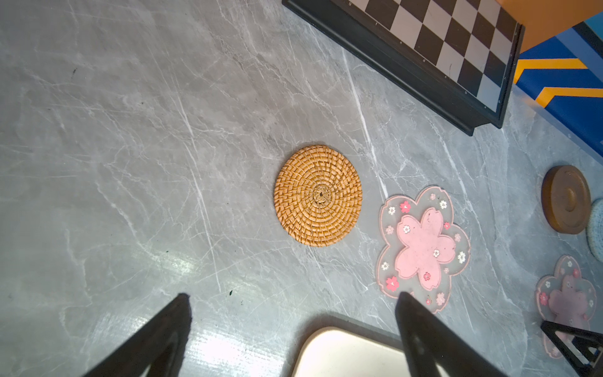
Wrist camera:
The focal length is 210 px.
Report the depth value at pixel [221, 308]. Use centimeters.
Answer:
21.3 centimeters or so.
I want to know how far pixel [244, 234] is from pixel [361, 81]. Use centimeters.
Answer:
22.7 centimeters
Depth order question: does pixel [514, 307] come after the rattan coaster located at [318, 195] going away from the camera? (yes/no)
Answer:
yes
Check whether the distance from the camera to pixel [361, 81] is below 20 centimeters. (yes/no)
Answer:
no
